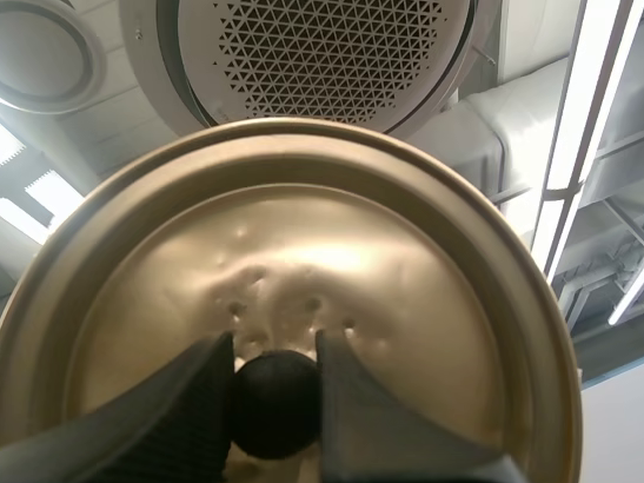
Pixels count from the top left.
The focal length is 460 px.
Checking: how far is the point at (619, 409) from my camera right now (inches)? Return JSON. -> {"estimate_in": 19.9}
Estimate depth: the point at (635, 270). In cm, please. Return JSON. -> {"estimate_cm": 433.4}
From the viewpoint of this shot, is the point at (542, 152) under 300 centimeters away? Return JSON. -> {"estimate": true}
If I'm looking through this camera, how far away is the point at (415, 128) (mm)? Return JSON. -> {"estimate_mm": 1654}
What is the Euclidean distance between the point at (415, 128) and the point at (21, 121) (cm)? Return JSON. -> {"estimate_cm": 128.1}
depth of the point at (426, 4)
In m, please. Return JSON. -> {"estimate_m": 1.280}
